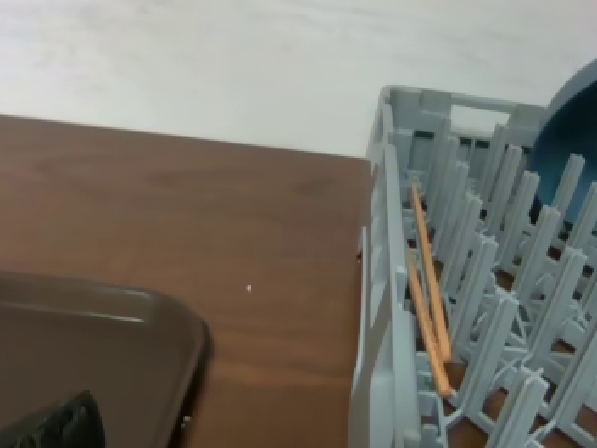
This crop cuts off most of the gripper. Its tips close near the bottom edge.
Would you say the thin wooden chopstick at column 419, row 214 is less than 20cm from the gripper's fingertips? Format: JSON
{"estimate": false}
